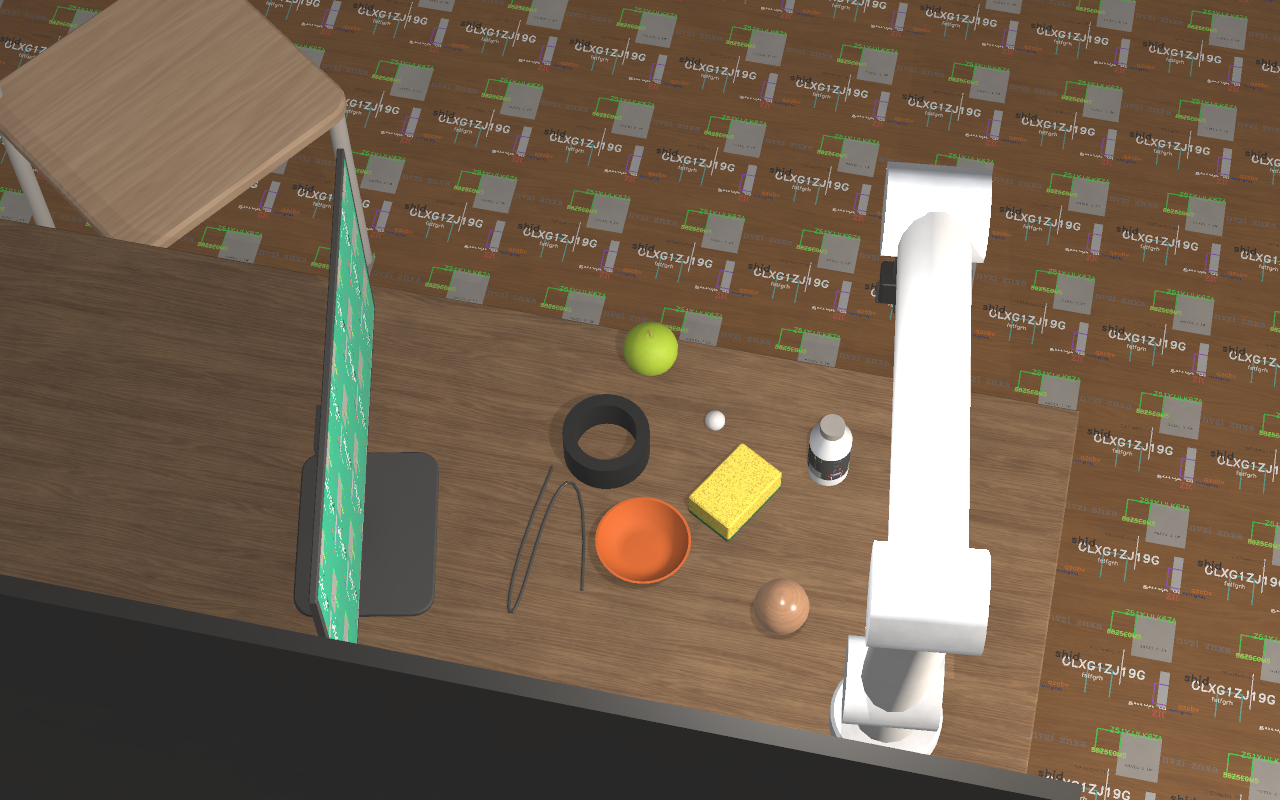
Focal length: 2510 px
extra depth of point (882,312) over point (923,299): 175 cm
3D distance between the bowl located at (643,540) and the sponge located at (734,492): 13 cm
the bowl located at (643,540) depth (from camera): 305 cm
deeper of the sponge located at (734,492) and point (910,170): the sponge located at (734,492)
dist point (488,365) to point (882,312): 125 cm
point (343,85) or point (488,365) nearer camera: point (488,365)
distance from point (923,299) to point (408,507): 82 cm
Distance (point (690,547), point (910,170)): 65 cm
